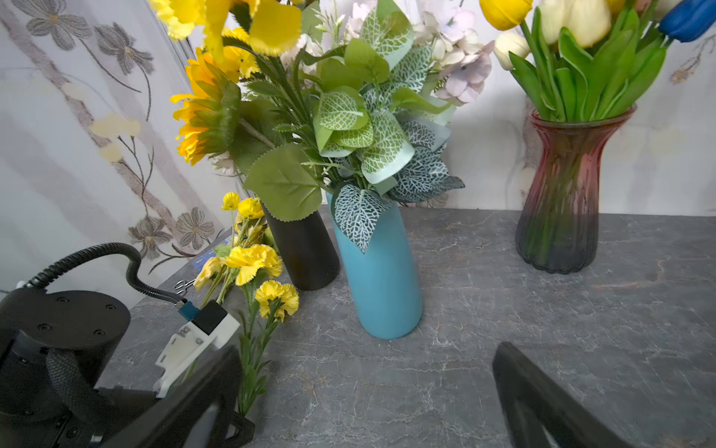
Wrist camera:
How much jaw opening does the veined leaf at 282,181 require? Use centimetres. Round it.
approx. 5 centimetres
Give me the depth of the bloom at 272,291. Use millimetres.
approx. 410 millimetres
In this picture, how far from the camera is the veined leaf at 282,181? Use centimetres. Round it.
approx. 23 centimetres
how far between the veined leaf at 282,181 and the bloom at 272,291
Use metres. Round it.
approx. 0.24 metres
